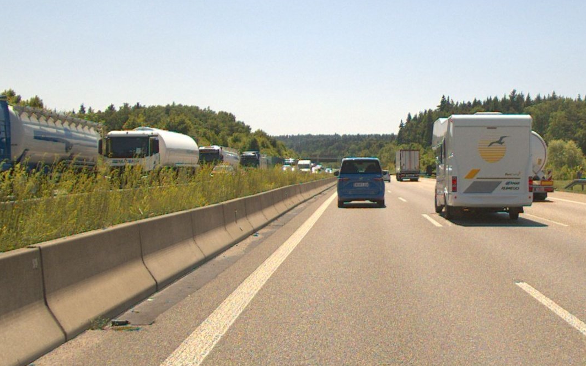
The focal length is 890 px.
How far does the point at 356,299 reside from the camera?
33.7 ft

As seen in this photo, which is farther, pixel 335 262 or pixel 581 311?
pixel 335 262

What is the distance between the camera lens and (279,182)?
3484 centimetres

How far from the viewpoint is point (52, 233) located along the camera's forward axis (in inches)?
343

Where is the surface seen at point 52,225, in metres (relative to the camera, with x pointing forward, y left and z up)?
(8.83, 2.30, -0.39)

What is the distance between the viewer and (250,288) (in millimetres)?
11351

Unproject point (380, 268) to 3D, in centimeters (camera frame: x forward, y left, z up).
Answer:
(1342, -131, -123)

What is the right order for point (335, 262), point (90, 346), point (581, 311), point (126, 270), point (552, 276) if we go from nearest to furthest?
1. point (90, 346)
2. point (581, 311)
3. point (126, 270)
4. point (552, 276)
5. point (335, 262)

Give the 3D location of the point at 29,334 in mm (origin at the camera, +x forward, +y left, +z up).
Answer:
(7275, 2068, -1142)

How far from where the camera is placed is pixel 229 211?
18848 mm

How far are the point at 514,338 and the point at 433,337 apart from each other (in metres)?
0.73

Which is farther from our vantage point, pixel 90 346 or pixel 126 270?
pixel 126 270

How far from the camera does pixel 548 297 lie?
10188 millimetres

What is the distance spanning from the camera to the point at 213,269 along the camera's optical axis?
13.8 metres

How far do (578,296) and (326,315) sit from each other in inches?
128

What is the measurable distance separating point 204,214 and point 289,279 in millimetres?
4152

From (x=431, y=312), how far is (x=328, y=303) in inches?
50.3

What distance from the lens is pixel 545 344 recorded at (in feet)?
24.4

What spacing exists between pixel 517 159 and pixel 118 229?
1536 centimetres

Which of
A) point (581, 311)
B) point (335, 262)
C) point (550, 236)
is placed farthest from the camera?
point (550, 236)

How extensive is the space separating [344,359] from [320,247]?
32.8 ft

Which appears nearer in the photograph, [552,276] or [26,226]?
[26,226]

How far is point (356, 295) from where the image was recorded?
10626 millimetres
